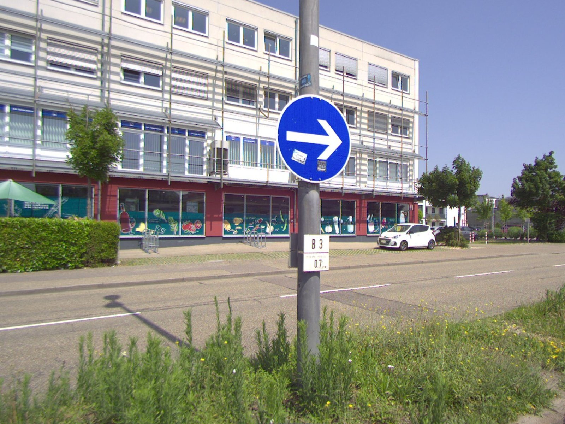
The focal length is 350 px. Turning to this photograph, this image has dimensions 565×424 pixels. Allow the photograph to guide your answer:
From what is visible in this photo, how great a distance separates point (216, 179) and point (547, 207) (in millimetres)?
26920

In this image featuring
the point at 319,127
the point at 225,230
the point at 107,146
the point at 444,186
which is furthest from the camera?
the point at 444,186

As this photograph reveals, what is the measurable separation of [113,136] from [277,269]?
7.22 meters

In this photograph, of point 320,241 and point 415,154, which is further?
point 415,154

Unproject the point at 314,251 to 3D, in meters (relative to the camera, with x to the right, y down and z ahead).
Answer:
(1.55, 1.81, 16.77)

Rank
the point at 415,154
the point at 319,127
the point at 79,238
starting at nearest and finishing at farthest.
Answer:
1. the point at 319,127
2. the point at 79,238
3. the point at 415,154

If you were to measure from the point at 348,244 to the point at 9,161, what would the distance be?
16550mm

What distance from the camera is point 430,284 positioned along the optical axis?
835 cm

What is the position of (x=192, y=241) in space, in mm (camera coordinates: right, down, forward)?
(-4944, 1571, 19289)

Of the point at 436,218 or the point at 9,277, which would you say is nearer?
the point at 9,277

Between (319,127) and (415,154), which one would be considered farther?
(415,154)

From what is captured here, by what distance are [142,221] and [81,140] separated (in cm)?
685

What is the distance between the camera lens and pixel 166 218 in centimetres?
1869

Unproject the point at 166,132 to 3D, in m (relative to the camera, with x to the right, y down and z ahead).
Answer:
(-6.16, -4.04, 18.74)

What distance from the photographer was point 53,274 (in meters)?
9.90

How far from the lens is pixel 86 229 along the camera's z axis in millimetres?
11456

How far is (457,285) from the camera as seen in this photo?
8308 mm

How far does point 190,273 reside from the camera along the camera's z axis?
10.3m

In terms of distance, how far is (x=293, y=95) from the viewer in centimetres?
238

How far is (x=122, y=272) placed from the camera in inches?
409

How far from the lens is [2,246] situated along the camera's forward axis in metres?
10.3

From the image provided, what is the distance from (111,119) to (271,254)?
7.90 metres

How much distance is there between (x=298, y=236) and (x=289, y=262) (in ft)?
32.2
